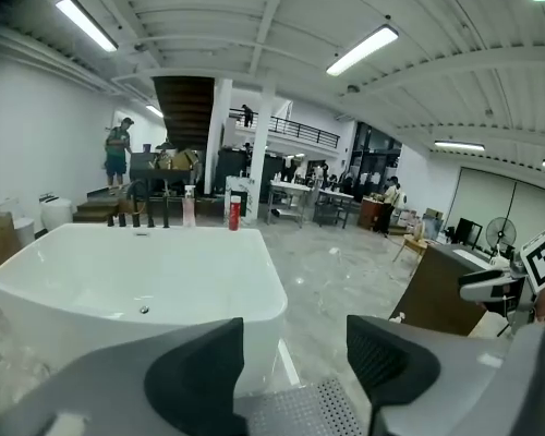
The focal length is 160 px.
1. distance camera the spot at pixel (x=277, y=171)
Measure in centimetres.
Around 347.5 cm.
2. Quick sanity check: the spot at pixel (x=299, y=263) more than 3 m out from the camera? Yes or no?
no
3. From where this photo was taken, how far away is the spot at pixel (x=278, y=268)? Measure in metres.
1.696 m from the camera.
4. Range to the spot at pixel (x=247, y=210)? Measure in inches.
Roughly 111.9 in from the viewpoint.
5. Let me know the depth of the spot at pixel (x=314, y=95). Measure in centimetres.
That's 302.4 cm.
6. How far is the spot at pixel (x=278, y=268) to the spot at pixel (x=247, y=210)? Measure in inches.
It comes to 55.4 in.
